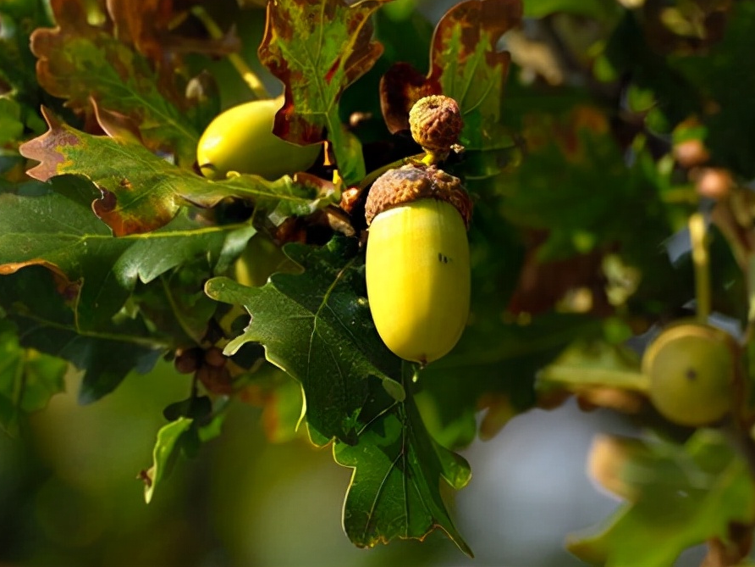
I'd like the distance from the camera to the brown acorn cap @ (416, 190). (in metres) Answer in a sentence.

The range from the camera to the brown acorn cap @ (416, 190) is 0.250m.

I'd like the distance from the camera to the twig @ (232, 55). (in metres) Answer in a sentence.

The range from the camera to the twig @ (232, 55) is 0.315m.

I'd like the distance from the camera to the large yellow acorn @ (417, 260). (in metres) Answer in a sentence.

The range from the camera to the large yellow acorn @ (417, 260) is 0.246m.

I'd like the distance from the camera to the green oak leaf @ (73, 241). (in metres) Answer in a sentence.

The range from the camera to the green oak leaf @ (73, 241) is 0.262m.

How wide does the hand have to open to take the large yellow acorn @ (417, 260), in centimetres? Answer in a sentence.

The estimated width of the large yellow acorn @ (417, 260) is 1.4cm.

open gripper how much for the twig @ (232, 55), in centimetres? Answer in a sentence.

Edge to edge, the twig @ (232, 55) spans 0.2cm.

